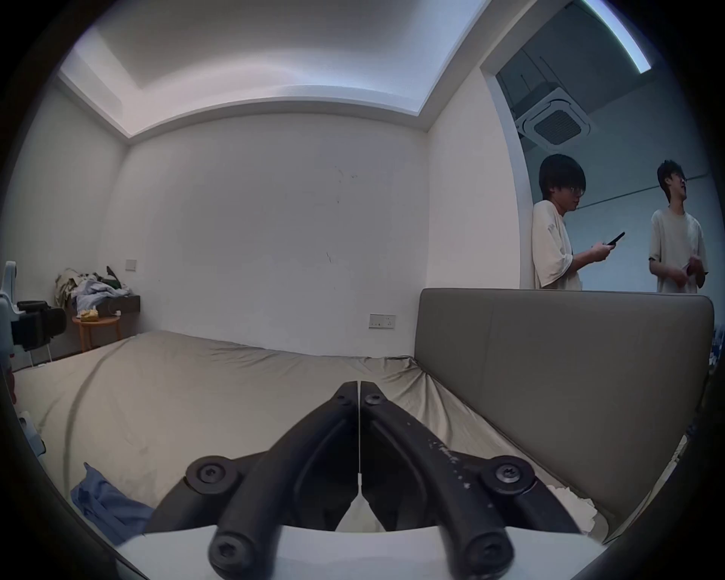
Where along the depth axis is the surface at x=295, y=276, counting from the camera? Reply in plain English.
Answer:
It's 1338 millimetres away.
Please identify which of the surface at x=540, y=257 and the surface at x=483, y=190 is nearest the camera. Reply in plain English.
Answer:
That's the surface at x=540, y=257.
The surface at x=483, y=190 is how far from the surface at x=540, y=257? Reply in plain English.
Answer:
About 448 millimetres apart.
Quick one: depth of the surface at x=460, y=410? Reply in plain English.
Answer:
Around 728 millimetres.
